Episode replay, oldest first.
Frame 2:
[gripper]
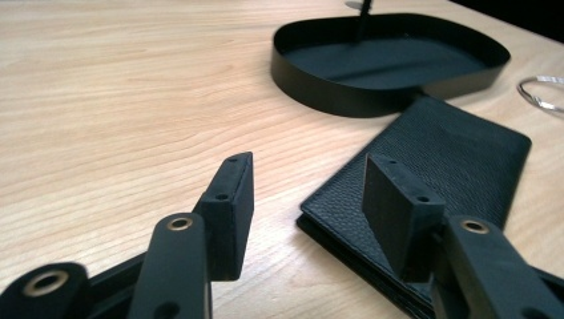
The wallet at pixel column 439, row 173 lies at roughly 19.5 cm from the camera.
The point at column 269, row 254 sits 15.5 cm from the camera.
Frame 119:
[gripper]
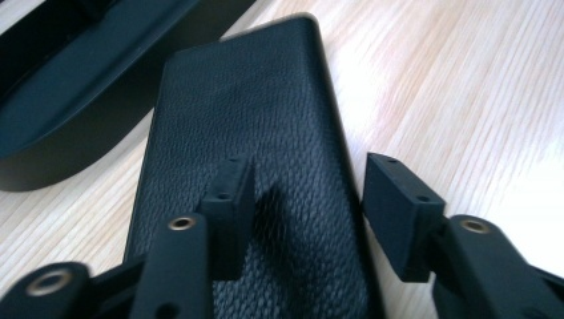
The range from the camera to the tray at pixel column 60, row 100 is 21.6 cm.
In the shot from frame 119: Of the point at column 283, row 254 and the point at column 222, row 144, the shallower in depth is the point at column 283, row 254.
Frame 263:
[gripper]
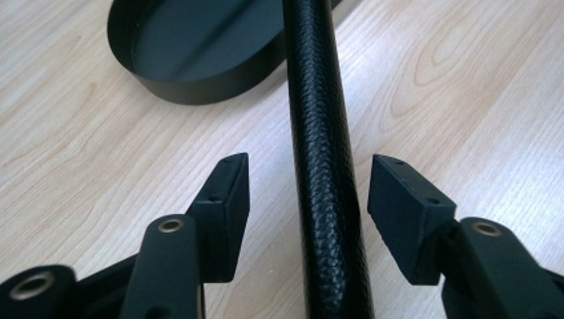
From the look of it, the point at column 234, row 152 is 20.7 cm from the camera.
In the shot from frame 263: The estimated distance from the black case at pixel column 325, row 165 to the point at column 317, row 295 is 3.9 cm.
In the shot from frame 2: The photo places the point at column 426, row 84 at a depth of 25.9 cm.
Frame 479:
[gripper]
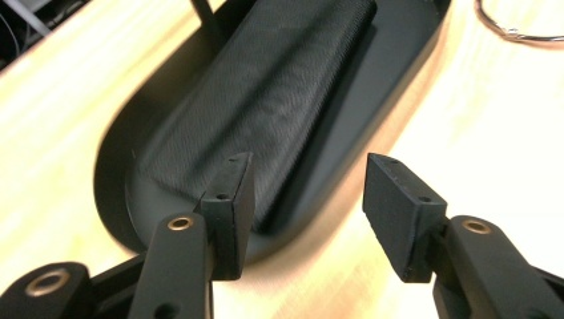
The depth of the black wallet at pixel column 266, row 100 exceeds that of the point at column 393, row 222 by 10.4 cm.
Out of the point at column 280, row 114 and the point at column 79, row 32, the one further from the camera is the point at column 79, row 32.
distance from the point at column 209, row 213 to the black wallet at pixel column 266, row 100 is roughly 12.5 cm
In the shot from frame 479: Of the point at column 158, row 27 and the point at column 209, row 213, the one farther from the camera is the point at column 158, row 27.
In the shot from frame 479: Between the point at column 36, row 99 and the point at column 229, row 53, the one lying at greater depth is the point at column 36, row 99.
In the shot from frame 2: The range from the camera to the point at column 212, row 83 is 27.0 cm.
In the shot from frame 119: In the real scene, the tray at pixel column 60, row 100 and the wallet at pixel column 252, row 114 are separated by 18.2 cm, point to point.
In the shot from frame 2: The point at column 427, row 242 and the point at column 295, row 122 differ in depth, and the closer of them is the point at column 427, row 242.
